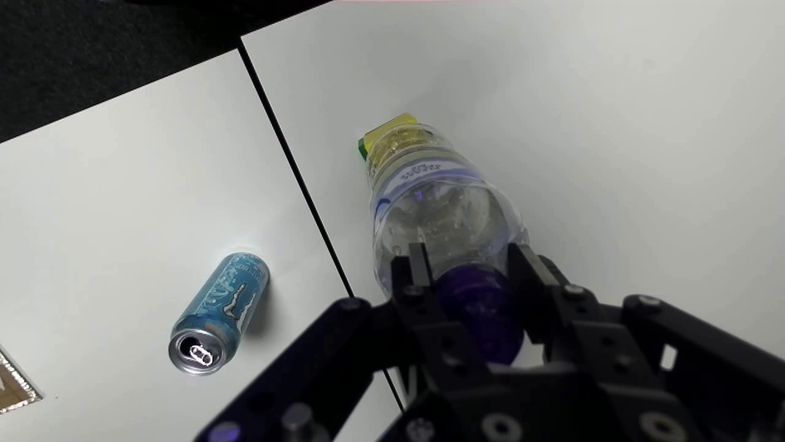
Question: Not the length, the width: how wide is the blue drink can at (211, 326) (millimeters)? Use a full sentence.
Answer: The width across the blue drink can at (211, 326) works out to 62mm.

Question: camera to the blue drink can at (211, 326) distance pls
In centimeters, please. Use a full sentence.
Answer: The estimated depth of the blue drink can at (211, 326) from the camera is 40.1cm.

